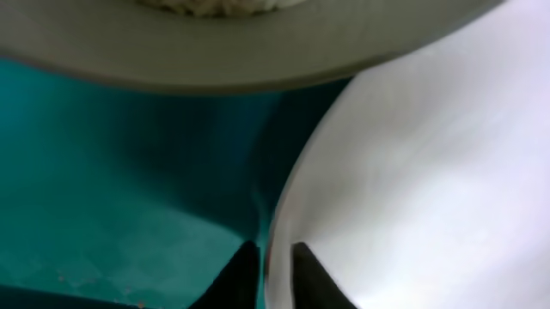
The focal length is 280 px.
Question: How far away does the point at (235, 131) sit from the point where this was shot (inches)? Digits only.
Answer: 3.5

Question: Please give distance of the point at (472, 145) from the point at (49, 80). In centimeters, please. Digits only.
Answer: 13.3

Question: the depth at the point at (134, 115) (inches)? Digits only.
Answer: 3.3

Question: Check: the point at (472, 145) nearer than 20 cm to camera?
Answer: Yes.

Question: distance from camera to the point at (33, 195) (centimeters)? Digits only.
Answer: 8.9

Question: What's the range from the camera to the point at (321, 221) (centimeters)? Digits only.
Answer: 10.1

